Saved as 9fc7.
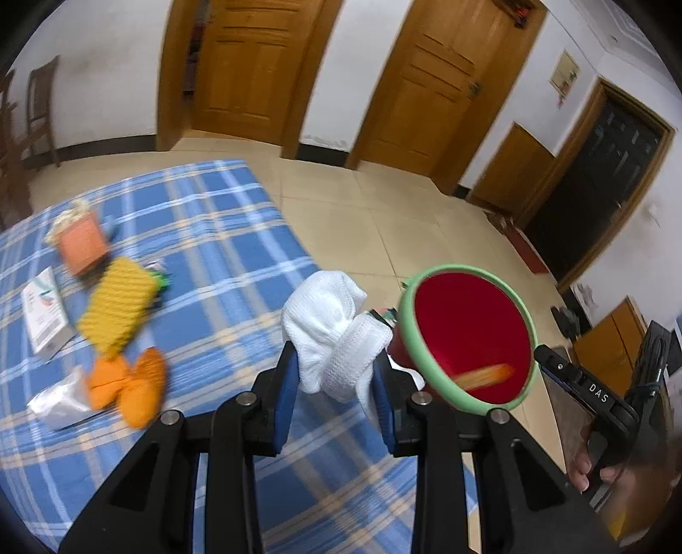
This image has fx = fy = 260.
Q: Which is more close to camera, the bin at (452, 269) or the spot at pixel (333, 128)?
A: The bin at (452, 269)
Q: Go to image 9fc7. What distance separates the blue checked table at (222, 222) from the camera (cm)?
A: ~27.5 centimetres
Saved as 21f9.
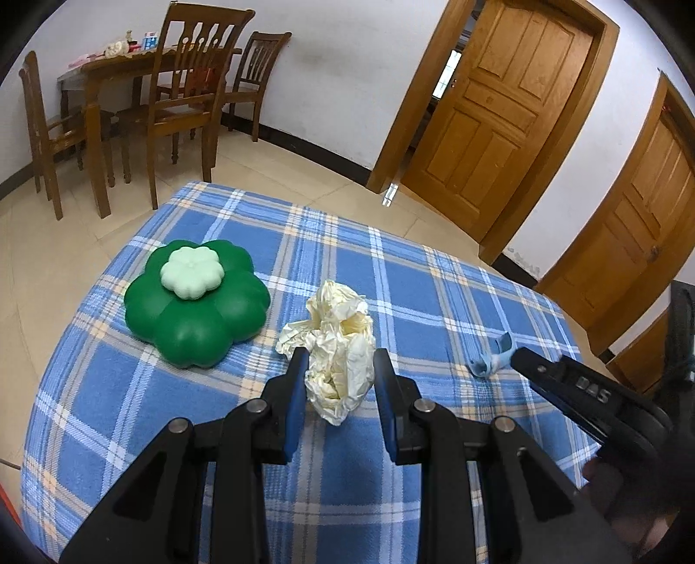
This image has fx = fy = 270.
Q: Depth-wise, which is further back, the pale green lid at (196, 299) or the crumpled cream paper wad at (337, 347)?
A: The pale green lid
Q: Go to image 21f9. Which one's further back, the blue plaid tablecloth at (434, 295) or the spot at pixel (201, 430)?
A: The blue plaid tablecloth at (434, 295)
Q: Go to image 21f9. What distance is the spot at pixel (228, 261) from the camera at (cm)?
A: ~15.9 centimetres
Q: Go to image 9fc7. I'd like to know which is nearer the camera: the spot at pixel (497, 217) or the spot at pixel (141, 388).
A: The spot at pixel (141, 388)
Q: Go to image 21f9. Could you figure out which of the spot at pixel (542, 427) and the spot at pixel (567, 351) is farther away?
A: The spot at pixel (567, 351)
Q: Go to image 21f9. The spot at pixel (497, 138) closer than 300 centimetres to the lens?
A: Yes
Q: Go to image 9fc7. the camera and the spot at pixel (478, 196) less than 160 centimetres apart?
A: No
